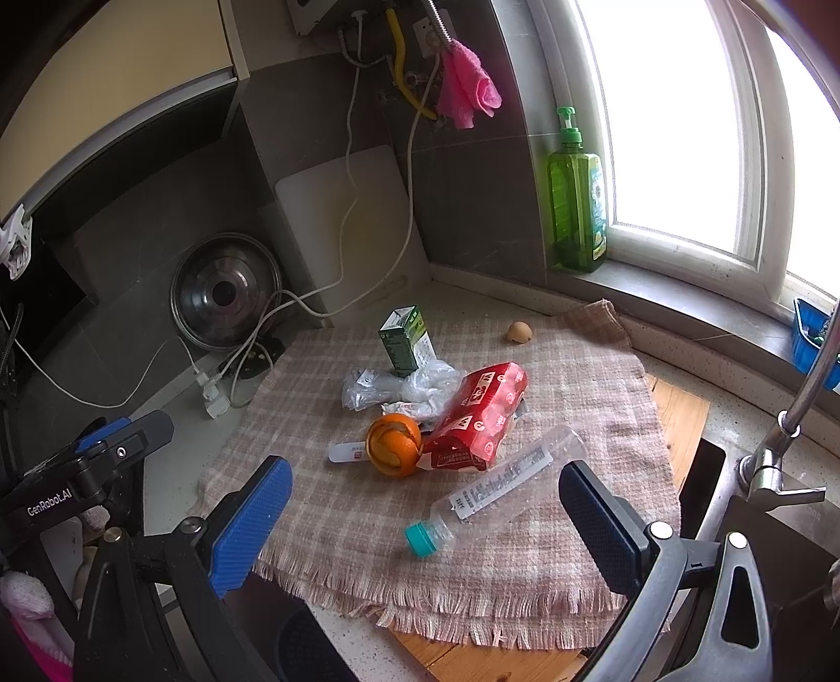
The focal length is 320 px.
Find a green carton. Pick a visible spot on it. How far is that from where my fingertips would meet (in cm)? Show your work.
Where the fingertips would meet: at (426, 452), depth ≈ 12.9 cm
Green carton: at (403, 334), depth ≈ 42.7 cm
Forward = object depth - fingertip depth = 42.7 - 12.9 = 29.8 cm
Right of the fingertips ≈ -2.7 cm
Down from the fingertips ≈ -7.5 cm
Total distance = √(forward² + right² + down²) = √(29.8² + (-2.7)² + (-7.5)²) = 30.8 cm
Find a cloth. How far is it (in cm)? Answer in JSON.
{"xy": [529, 586], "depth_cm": 22.3}
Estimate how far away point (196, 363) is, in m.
0.718
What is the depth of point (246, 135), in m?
0.442
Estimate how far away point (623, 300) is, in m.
0.430
